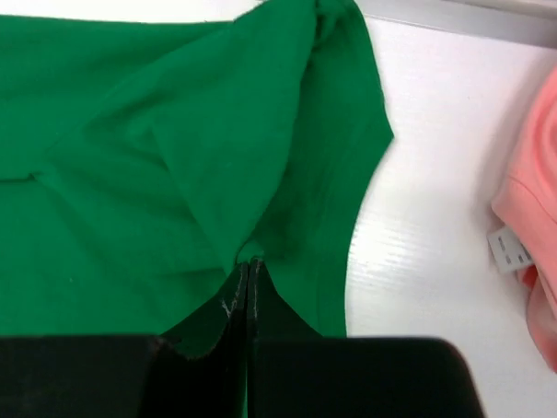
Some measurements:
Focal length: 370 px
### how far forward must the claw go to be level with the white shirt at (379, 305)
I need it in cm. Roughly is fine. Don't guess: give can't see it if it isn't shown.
can't see it

### What is the lateral distance, with direction, from the gripper tips to the fabric at (179, 156), in cm? Roughly is fine. Don't guess: give can't see it if it isn't shown.
Left 5 centimeters

